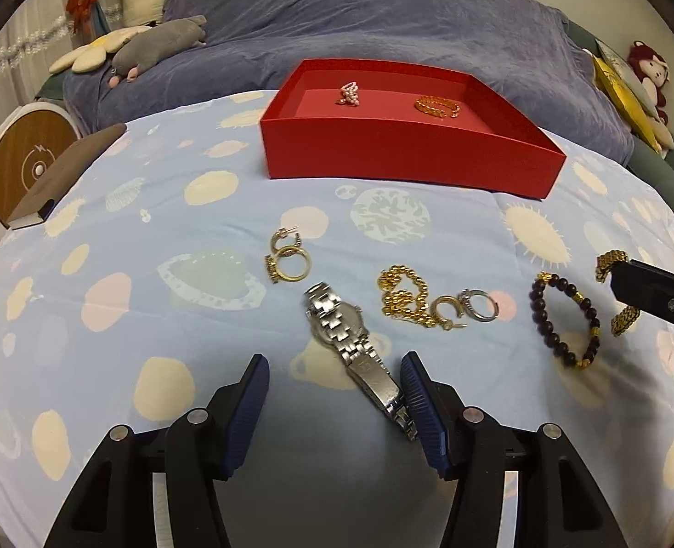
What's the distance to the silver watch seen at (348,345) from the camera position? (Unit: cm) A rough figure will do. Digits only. 12
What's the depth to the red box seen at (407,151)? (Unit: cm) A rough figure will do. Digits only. 18
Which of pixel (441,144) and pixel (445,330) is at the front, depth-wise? pixel (445,330)
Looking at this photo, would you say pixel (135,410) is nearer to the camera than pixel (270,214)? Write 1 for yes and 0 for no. 1
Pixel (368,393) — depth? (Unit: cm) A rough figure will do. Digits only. 11
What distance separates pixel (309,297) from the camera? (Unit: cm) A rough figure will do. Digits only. 14
